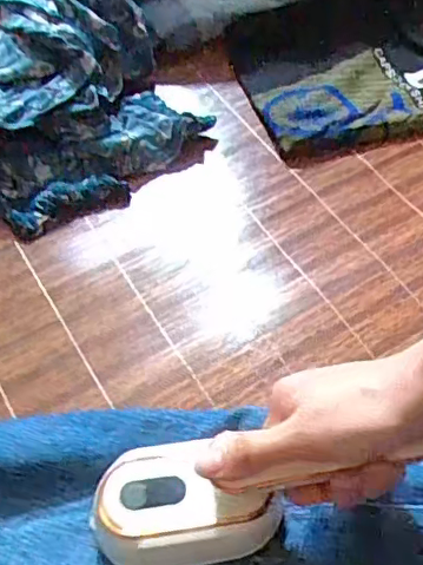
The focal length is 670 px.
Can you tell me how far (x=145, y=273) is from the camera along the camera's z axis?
54.0cm

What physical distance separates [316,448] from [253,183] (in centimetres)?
30.8

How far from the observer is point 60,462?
1.408 ft

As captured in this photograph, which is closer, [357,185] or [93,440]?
[93,440]

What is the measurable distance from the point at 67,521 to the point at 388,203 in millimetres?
363

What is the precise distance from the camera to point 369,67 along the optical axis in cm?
65.3

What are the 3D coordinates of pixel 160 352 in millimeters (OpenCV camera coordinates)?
(-38, 52, 501)

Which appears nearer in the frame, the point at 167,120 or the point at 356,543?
the point at 356,543

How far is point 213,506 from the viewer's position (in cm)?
38.9

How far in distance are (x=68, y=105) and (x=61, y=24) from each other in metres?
0.08

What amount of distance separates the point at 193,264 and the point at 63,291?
0.349 feet

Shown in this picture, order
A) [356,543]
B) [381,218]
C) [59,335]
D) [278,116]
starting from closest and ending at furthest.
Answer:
[356,543] < [59,335] < [381,218] < [278,116]

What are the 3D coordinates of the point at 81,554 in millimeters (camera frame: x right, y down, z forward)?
(-81, 170, 416)

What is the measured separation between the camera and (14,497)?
426 mm

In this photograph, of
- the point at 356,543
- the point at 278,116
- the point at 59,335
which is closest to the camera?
the point at 356,543

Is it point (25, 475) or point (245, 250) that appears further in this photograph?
point (245, 250)

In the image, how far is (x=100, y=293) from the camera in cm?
53.2

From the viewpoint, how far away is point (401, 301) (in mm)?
518

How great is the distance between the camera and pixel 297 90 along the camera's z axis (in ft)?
2.12

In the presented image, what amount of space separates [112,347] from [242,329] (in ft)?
0.32

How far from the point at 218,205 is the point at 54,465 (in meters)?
0.26

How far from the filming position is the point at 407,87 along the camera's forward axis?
64.1 centimetres

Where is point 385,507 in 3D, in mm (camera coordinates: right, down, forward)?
(109, 141, 415)
